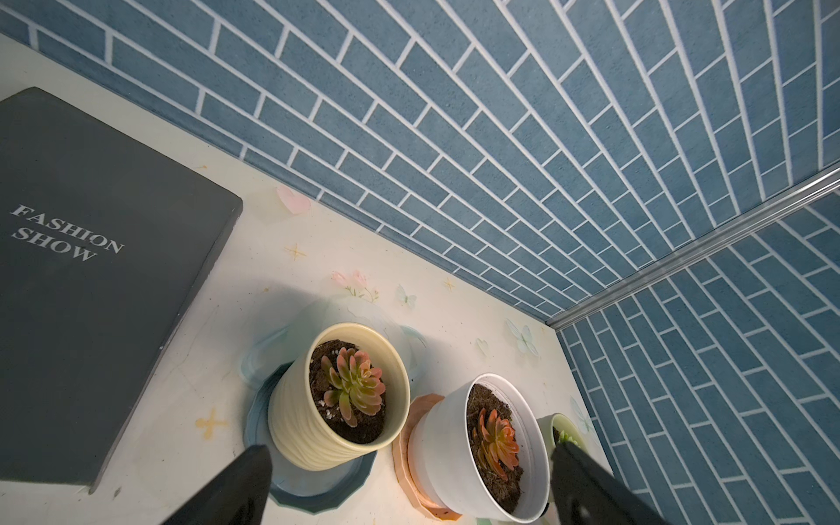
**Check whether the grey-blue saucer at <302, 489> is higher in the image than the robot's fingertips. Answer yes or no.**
no

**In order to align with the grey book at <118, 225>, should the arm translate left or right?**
left

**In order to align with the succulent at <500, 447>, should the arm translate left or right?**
right

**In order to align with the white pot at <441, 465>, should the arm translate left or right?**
right

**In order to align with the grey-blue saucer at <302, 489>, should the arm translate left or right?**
left

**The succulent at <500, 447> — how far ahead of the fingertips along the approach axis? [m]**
0.133 meters

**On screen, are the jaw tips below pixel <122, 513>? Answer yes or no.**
no

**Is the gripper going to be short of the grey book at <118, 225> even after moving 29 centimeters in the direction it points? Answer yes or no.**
no

